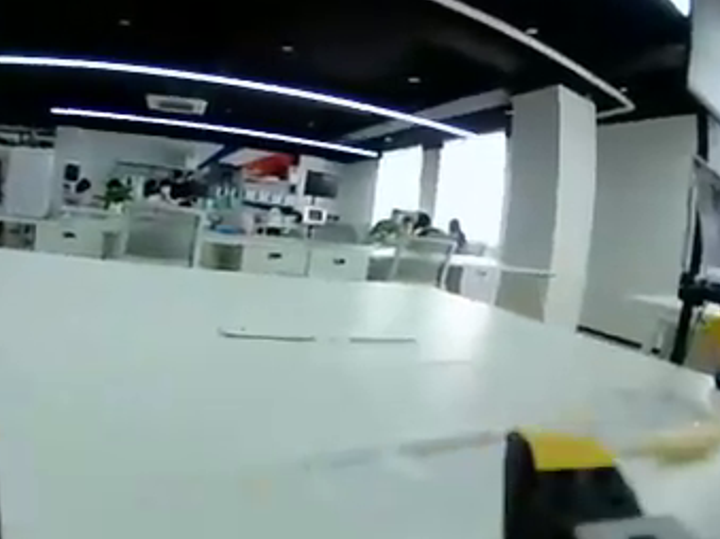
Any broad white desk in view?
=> yes
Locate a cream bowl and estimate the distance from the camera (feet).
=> I can't answer that: there isn't a cream bowl in the photo.
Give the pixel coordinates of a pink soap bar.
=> I can't see the pink soap bar here.
